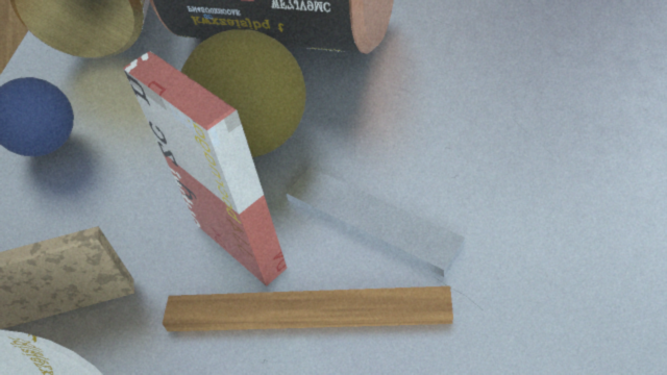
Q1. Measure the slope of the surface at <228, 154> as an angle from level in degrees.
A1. Approximately 90°

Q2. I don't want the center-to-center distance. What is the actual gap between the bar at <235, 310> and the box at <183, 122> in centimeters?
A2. Approximately 0.6 cm

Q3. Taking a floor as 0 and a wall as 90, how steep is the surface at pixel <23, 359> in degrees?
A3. Approximately 84°

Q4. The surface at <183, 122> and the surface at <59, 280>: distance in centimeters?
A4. Approximately 8.7 cm

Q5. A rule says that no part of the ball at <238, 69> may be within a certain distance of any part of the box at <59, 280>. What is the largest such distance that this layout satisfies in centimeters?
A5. Approximately 5.8 cm

